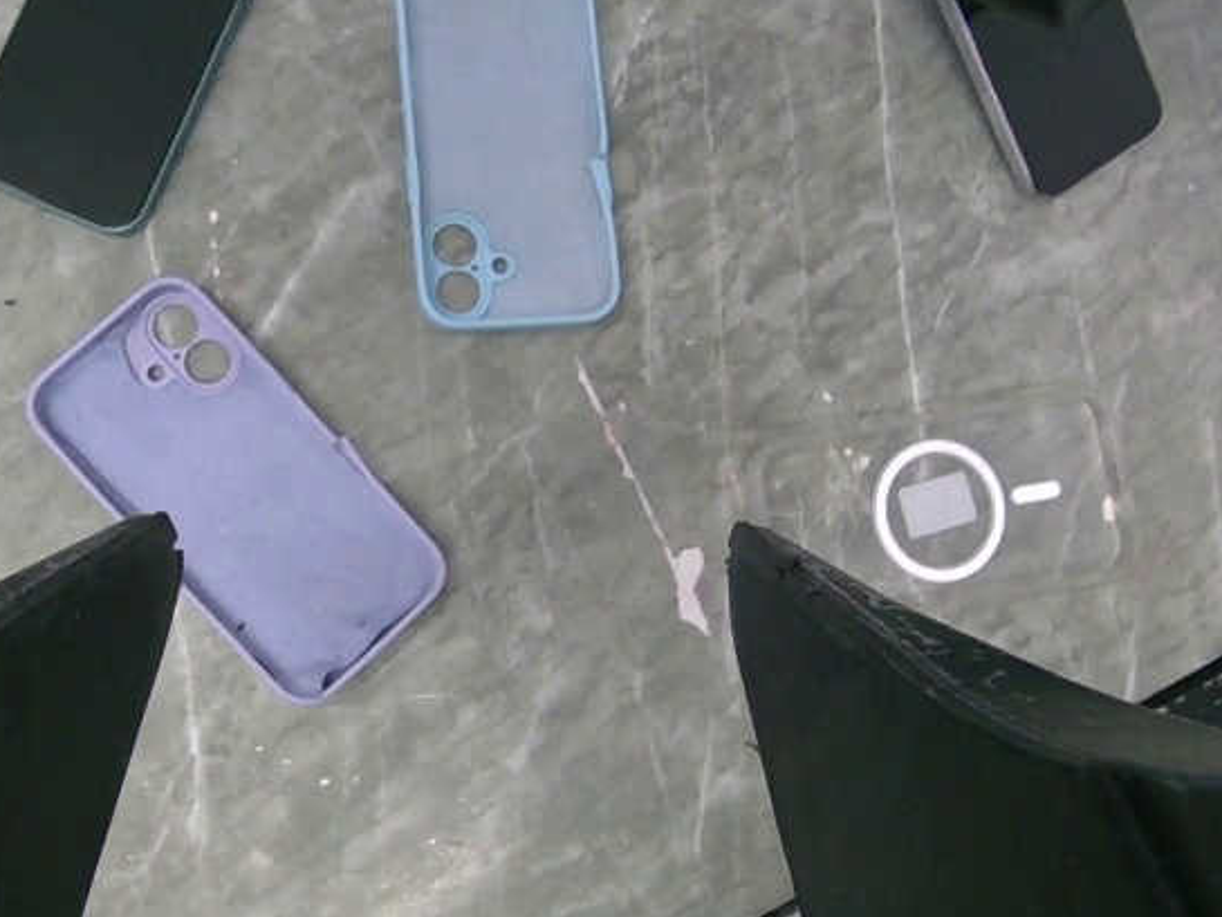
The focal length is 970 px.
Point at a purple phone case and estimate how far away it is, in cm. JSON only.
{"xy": [245, 489], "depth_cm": 34.8}
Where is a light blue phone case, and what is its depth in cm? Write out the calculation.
Pixel: (507, 122)
Edge pixels: (404, 139), (605, 121)
Size in pixels = √((605 - 404)² + (139 - 121)²) = 202 px
Actual size ≈ 7.8 cm
Distance = focal length × actual size / size in pixels = 970 × 7.8 / 202 = 37.5 cm
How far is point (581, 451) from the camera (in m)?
0.365
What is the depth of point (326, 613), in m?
0.347
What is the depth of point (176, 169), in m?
0.359
